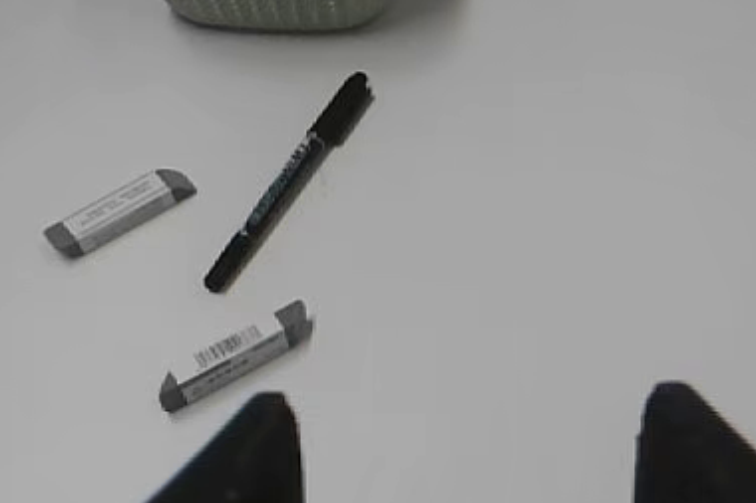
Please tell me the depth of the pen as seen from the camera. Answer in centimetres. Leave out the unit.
44.1
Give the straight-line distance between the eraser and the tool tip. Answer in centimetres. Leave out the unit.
27.2
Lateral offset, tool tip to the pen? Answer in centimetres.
left 7.9
